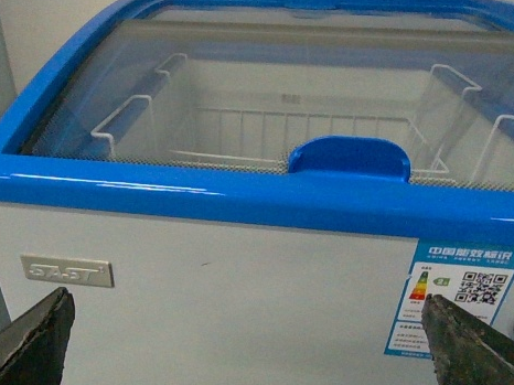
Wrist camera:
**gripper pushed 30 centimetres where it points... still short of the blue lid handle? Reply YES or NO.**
NO

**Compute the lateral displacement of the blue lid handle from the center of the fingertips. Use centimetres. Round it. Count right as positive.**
8

